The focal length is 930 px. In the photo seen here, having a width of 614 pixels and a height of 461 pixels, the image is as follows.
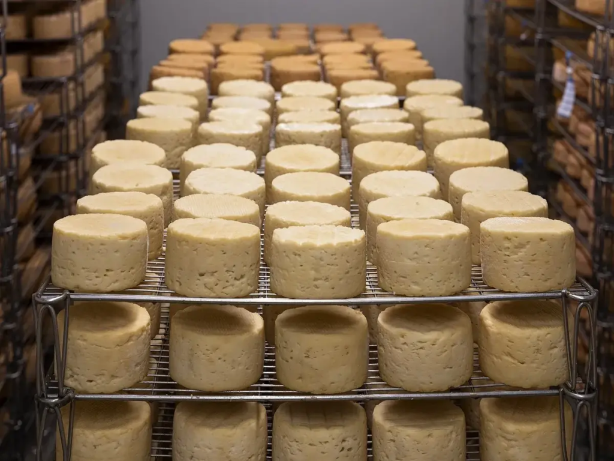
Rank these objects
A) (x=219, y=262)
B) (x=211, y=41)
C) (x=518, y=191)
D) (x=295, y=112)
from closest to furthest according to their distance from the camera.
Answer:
(x=219, y=262)
(x=518, y=191)
(x=295, y=112)
(x=211, y=41)

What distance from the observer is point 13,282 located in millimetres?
3572

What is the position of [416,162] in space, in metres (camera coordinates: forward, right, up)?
(2.90, 0.34, 0.21)

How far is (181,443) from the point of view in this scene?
214cm

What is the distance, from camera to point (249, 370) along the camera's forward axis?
2.10 m

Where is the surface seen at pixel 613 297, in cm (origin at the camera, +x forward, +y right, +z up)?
(365, 121, -26)

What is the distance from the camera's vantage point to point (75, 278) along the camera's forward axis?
6.60ft

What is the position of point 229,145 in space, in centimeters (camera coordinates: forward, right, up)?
(302, -25, 28)

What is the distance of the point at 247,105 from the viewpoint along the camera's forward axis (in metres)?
3.63

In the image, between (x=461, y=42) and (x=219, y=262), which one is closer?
(x=219, y=262)

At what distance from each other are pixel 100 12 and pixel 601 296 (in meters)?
3.16

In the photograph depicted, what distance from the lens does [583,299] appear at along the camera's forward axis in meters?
2.01

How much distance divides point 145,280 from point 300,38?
11.3 feet

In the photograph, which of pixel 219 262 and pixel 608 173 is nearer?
pixel 219 262

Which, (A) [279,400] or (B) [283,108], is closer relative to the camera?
(A) [279,400]

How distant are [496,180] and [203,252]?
988mm

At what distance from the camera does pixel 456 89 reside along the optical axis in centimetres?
384

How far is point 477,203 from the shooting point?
2.36 m

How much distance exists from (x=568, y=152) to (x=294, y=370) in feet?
8.66

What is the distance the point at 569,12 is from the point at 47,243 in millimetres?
2611

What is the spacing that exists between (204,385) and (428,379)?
51cm

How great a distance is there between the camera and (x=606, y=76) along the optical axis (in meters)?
3.54

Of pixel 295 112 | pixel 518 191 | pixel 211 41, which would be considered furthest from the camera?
pixel 211 41
